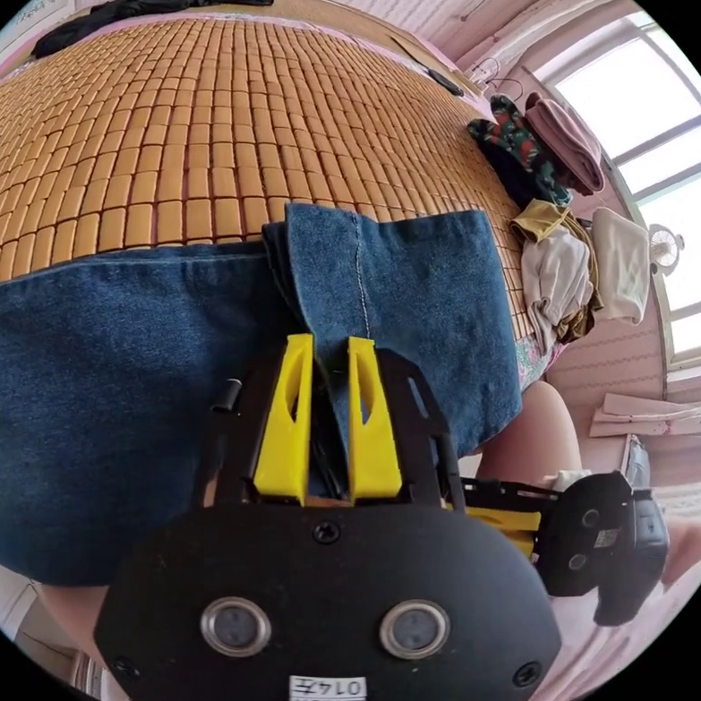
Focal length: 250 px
How much distance separates the camera from the point at (x=167, y=253), in millimetres?
Answer: 133 mm.
What's the camera-distance offset of the point at (x=561, y=300) beyond the point at (x=141, y=412), in millimetres?
Answer: 241 mm.
What's the distance from my viewpoint to the point at (x=264, y=241), in millimetres?
Answer: 165 mm.
What's farther from the viewpoint: the point at (x=508, y=269) or the point at (x=148, y=381)?
Answer: The point at (x=508, y=269).
How far is the point at (x=508, y=269) to the point at (x=409, y=510), in millimetres?
Answer: 434 mm.
Range to the point at (x=409, y=510), in millimetres?
Answer: 52 mm.
